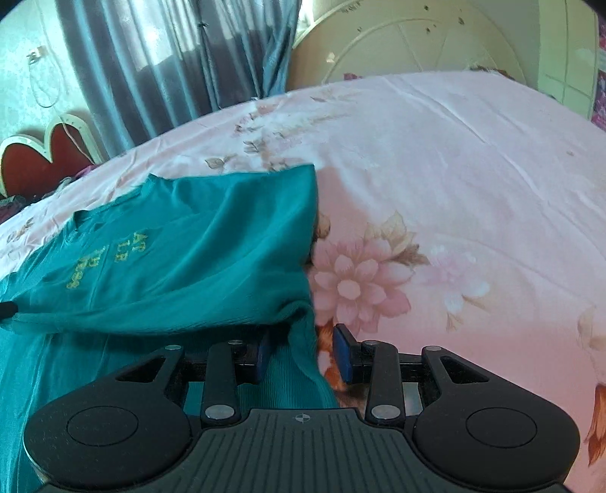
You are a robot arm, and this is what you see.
Q1. What distance is pixel (x=219, y=259) from the camera at? [centimetres] Number only.
A1. 20.8

Q2. Pixel (x=236, y=202) is less than 10 cm from camera, true?
A2. No.

Q3. Estimate how far from the lens pixel (x=364, y=154) is. [centimetres] Number only.
A3. 28.2

Q4. Tell me how far into the scene pixel (x=513, y=354) sits, measured from the camera. [centimetres] Number only.
A4. 11.6

Q5. Distance of pixel (x=514, y=211) from the lens? [centimetres] Number only.
A5. 18.9

Q6. What's the 3D distance pixel (x=513, y=354) to pixel (x=236, y=202)? [centimetres] Number only.
A6. 23.5

